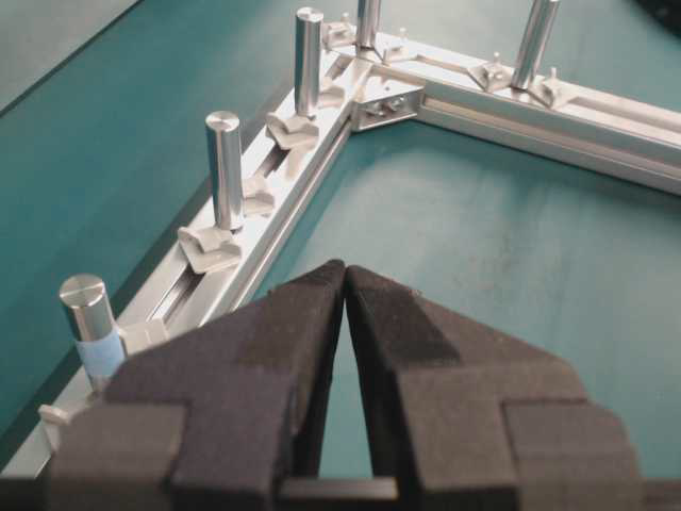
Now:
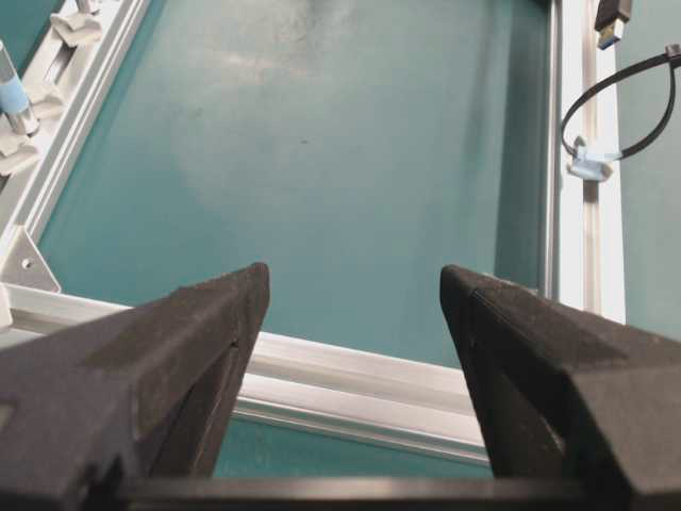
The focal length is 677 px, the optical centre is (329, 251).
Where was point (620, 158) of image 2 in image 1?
out of view
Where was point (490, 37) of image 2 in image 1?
out of view
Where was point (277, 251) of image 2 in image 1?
out of view
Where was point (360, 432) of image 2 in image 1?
out of view
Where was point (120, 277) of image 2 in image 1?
out of view
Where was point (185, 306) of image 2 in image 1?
on the gripper
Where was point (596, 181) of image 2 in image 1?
out of view
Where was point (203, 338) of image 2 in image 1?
on the gripper
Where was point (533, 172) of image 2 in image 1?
out of view
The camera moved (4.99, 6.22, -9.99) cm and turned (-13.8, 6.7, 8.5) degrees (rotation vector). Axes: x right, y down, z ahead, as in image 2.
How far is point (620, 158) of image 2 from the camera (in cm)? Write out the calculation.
In image 1: out of view, so can't triangulate
Depth by eye ≈ 32.4 cm
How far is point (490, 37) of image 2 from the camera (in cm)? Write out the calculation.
In image 1: out of view, so can't triangulate
Depth by eye ≈ 41.3 cm
